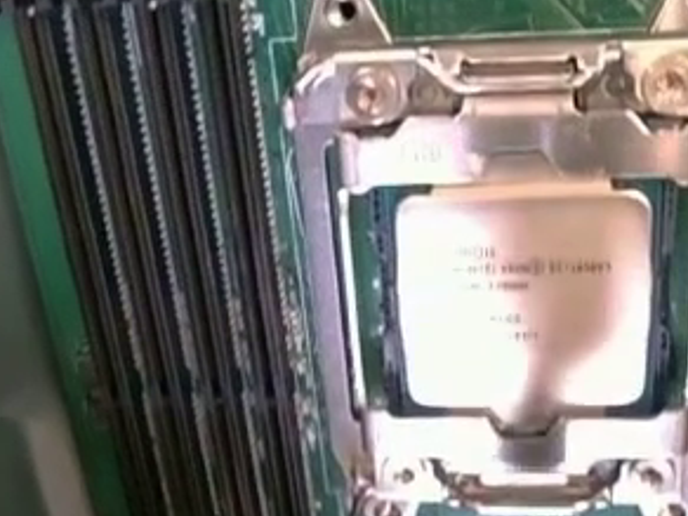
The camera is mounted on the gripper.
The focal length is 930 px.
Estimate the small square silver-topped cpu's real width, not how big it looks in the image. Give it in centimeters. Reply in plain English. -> I'd say 4.3 centimeters.
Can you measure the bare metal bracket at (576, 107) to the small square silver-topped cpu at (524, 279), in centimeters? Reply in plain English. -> Around 2.9 centimeters, point to point.
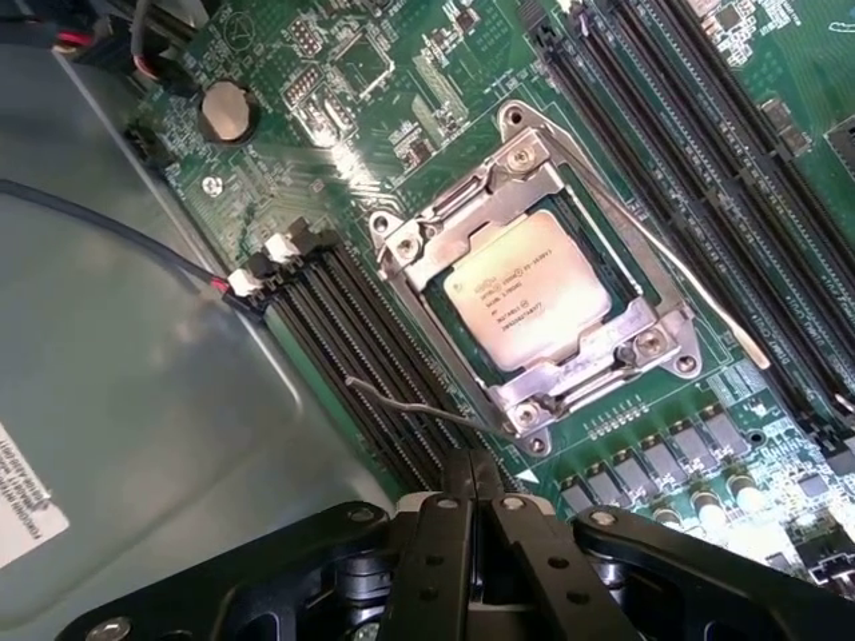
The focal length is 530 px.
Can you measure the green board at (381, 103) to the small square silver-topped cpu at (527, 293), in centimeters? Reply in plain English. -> Around 8.0 centimeters, point to point.
